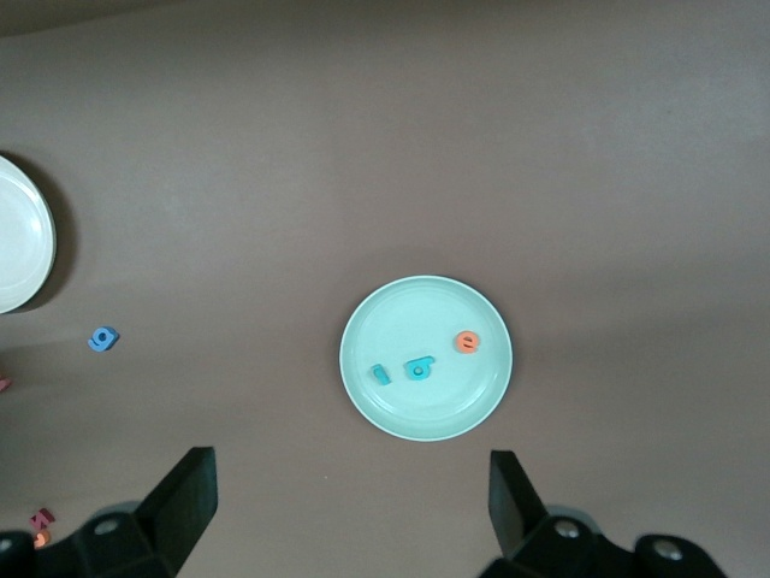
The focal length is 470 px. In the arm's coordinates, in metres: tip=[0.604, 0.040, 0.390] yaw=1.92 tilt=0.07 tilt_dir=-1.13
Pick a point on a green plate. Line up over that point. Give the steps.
Green plate: pixel (409, 312)
Spot straight below the gripper: (398, 301)
Offset right in the image ≈ 0.013 m
Offset up in the image ≈ -0.013 m
Image right, in the arm's axes = (cos(yaw), sin(yaw)) = (cos(1.92), sin(1.92)) = (-0.342, 0.940)
Image up, in the arm's axes = (-sin(yaw), cos(yaw)) = (-0.940, -0.342)
Move = offset right * image right + offset up * image up = 0.013 * (-0.342, 0.940) + (-0.013) * (-0.940, -0.342) = (0.008, 0.017) m
Target = tip + move = (0.604, 0.040) + (0.008, 0.017) = (0.612, 0.057) m
Length of the move = sqrt(0.008^2 + 0.017^2) = 0.019 m
Lined up before moving (within 0.02 m)? 0.019 < 0.02, so yes
